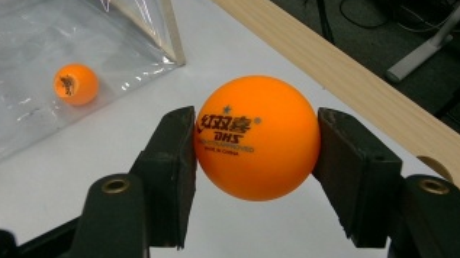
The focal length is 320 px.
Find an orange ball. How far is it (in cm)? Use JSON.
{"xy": [257, 134], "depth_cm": 8.2}
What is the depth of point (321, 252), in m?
0.259
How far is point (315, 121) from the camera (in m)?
0.092
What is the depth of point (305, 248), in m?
0.259
